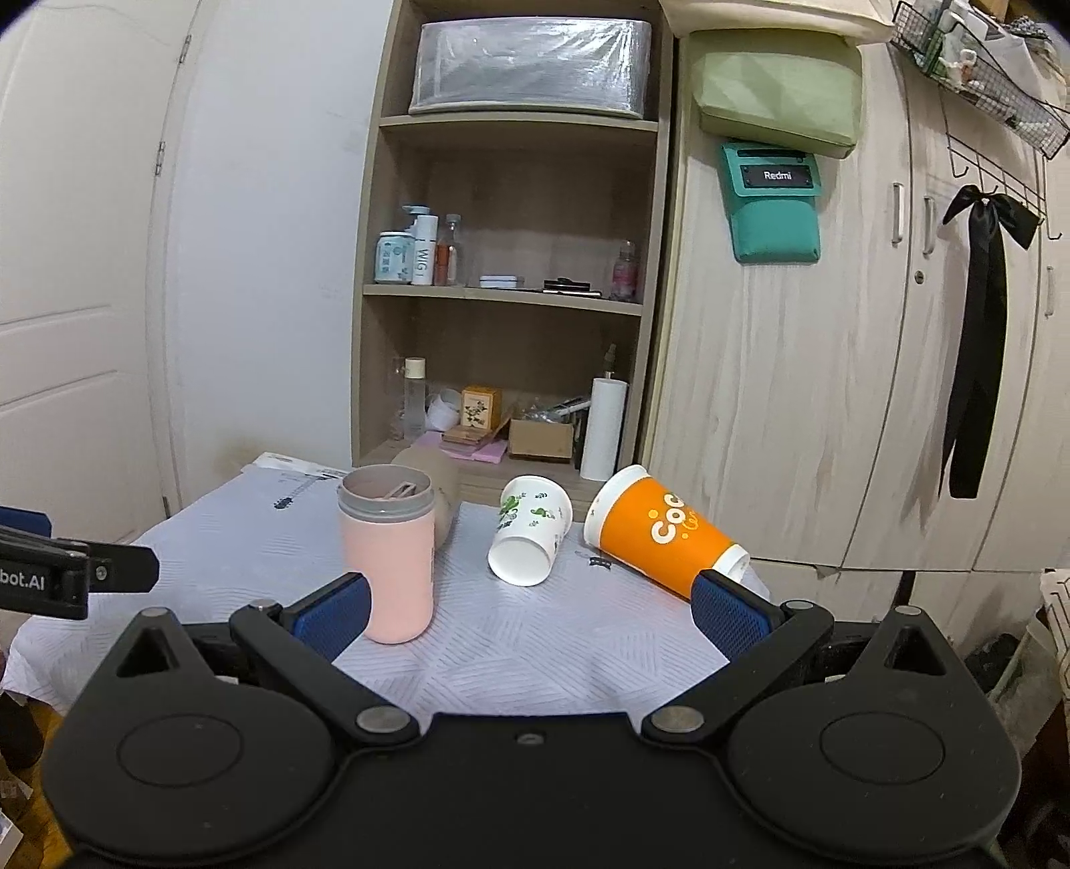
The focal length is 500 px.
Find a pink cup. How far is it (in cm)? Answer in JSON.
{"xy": [392, 555], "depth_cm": 28.1}
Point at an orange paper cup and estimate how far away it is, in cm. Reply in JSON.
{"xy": [666, 532], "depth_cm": 39.7}
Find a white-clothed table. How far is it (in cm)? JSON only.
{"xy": [569, 642], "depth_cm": 34.1}
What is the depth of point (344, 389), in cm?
117.8
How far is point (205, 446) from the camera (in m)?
1.273
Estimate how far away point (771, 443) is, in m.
0.689
